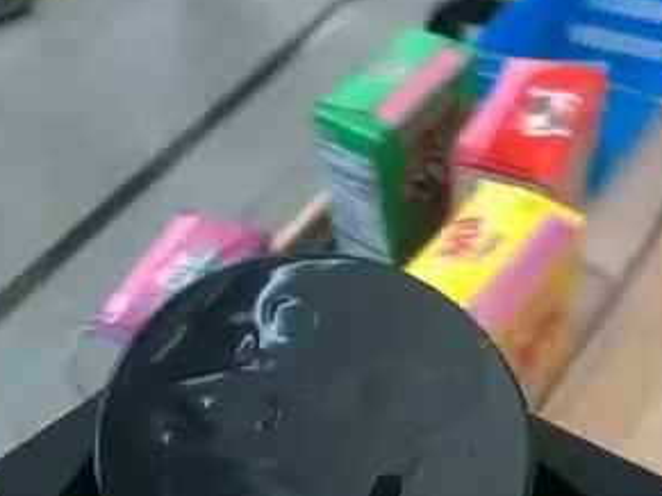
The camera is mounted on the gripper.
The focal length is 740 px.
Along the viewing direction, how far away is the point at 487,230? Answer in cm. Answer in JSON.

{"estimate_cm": 27.4}

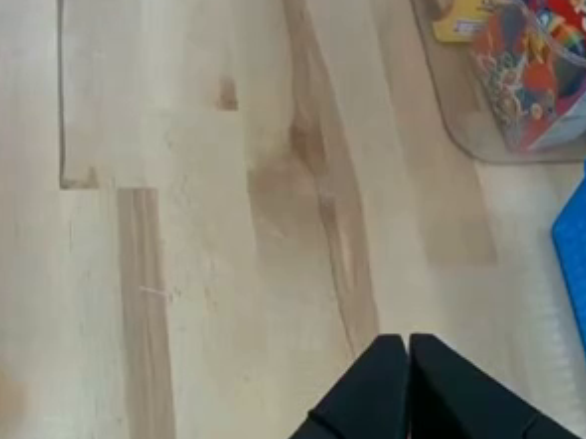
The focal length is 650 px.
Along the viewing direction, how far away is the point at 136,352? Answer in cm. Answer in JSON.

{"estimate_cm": 29.0}

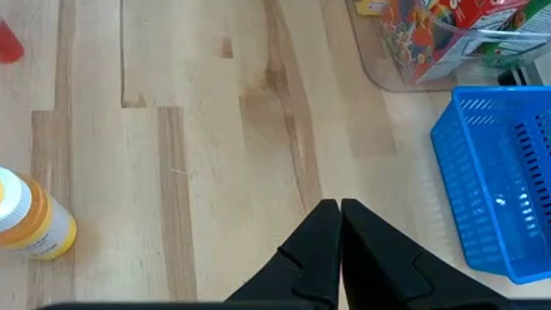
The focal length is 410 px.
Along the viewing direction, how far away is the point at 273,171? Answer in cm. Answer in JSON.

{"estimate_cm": 31.8}

